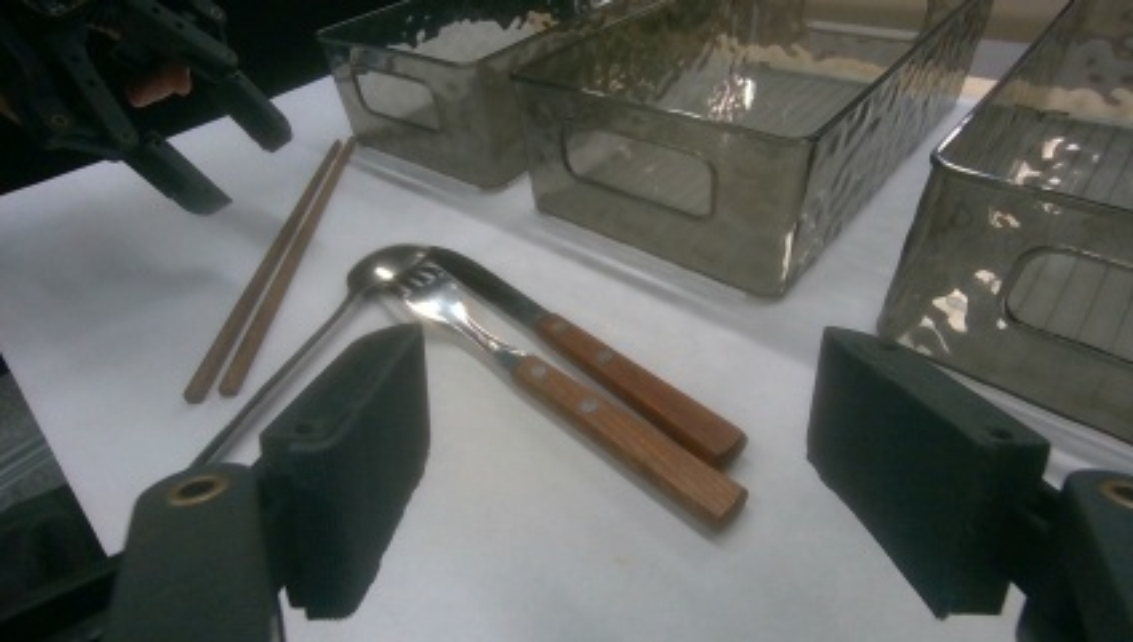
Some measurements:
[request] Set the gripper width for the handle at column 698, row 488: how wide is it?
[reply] 0.6 in
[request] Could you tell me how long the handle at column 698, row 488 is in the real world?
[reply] 3.8 in
